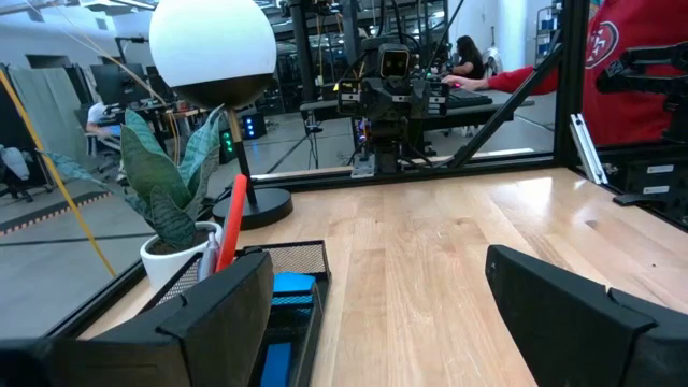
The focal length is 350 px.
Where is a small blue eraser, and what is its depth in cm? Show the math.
Pixel: (277, 358)
Edges: (264, 364), (290, 366)
Size in the image = sqrt((290 - 264)^2 + (366 - 364)^2) = 26 px
Real size: about 2.4 cm
Depth = focal length * real size / size in the image = 350 * 2.4 / 26 = 32.3 cm
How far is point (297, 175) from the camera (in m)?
0.840
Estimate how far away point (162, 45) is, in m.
0.513
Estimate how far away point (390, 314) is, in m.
0.359
